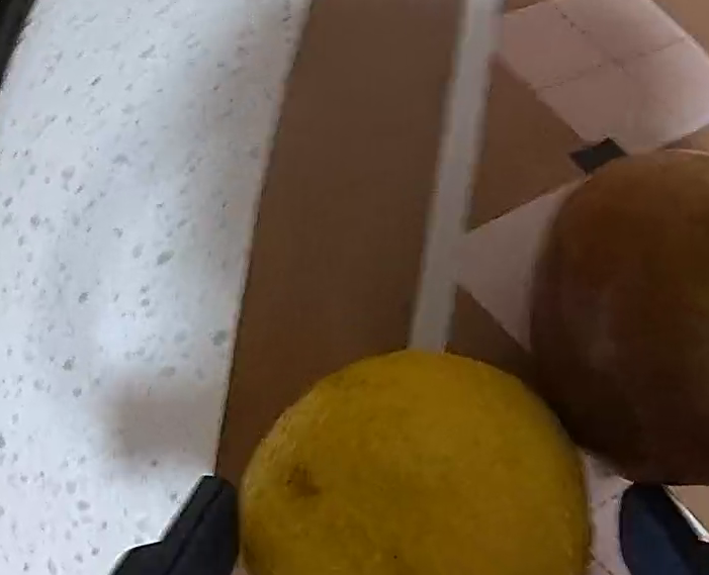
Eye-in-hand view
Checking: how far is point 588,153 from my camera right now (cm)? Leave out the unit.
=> 14.7
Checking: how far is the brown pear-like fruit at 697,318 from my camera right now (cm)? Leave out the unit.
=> 8.6
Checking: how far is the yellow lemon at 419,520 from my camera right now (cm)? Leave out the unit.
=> 8.1
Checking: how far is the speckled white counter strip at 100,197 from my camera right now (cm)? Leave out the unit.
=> 15.3
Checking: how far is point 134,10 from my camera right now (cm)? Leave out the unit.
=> 16.0
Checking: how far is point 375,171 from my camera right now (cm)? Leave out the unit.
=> 14.9
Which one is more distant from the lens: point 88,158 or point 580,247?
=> point 88,158
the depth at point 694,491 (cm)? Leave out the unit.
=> 13.6
